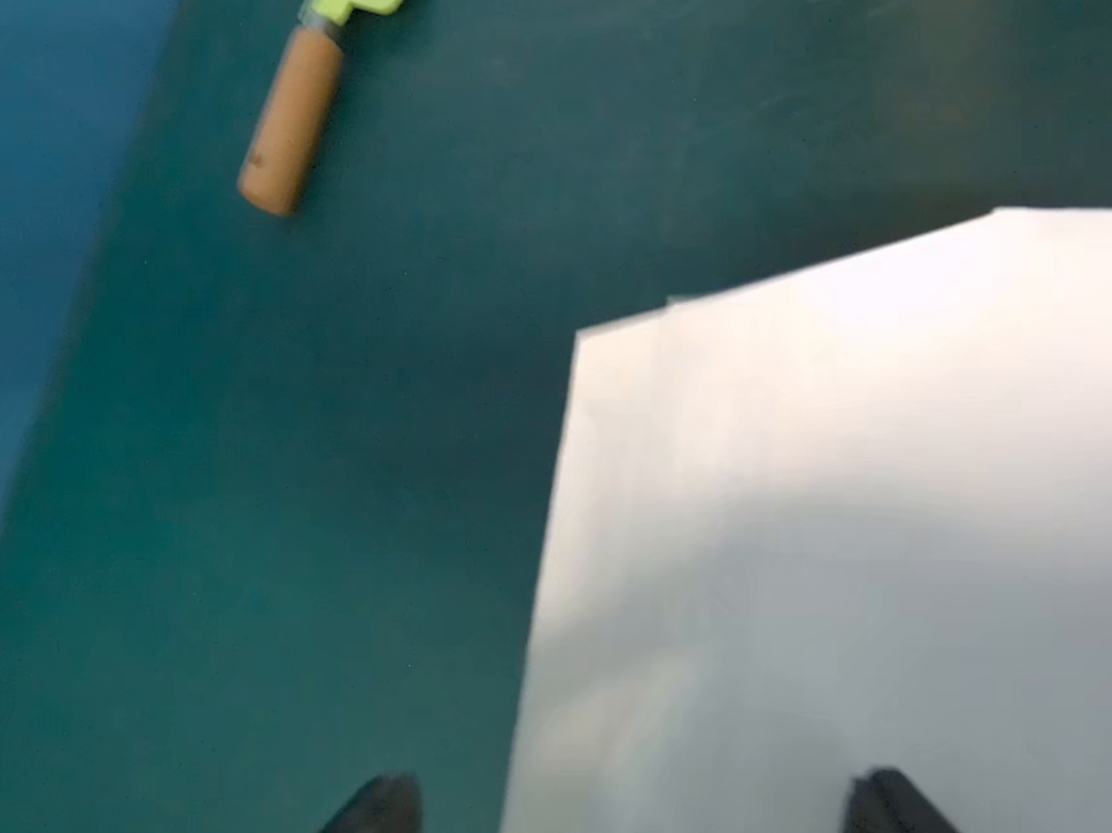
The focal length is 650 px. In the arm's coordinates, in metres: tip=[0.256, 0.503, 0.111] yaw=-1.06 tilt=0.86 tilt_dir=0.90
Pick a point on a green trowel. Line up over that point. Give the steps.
Green trowel: at (300, 113)
Where the gripper would land: (762, 765)
Offset right in the picture ≈ -0.200 m
Offset up in the picture ≈ 0.261 m
Picture right, in the arm's axes = (cos(yaw), sin(yaw)) = (cos(-1.06), sin(-1.06)) = (0.489, -0.872)
Picture up, in the arm's axes = (-sin(yaw), cos(yaw)) = (0.872, 0.489)
Move = offset right × picture right + offset up × picture up = -0.200 × (0.489, -0.872) + 0.261 × (0.872, 0.489) = (0.130, 0.302) m
Target = tip + move = (0.256, 0.503) + (0.130, 0.302) = (0.386, 0.805) m
Length of the move = √(0.130² + 0.302²) = 0.329 m
Lined up already (within 0.02 m)? 0.329 ≥ 0.02, so no
